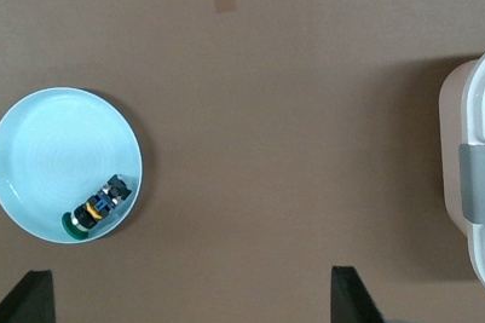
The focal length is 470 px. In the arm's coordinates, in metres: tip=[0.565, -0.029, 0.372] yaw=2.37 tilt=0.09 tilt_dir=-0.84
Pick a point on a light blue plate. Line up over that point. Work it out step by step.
Light blue plate: pixel (61, 142)
Going straight down, the gripper lands at: (245, 126)
Offset right in the image ~ -0.220 m
Offset up in the image ~ -0.017 m
Image right, in the arm's axes = (cos(yaw), sin(yaw)) = (cos(2.37), sin(2.37)) = (-0.717, 0.697)
Image up, in the arm's axes = (-sin(yaw), cos(yaw)) = (-0.697, -0.717)
Move = offset right * image right + offset up * image up = -0.220 * (-0.717, 0.697) + (-0.017) * (-0.697, -0.717) = (0.170, -0.141) m
Goal = tip + move = (0.565, -0.029) + (0.170, -0.141) = (0.735, -0.170) m
Length of the move = sqrt(0.170**2 + (-0.141)**2) = 0.221 m
Lined up already (within 0.02 m)? 0.221 >= 0.02, so no
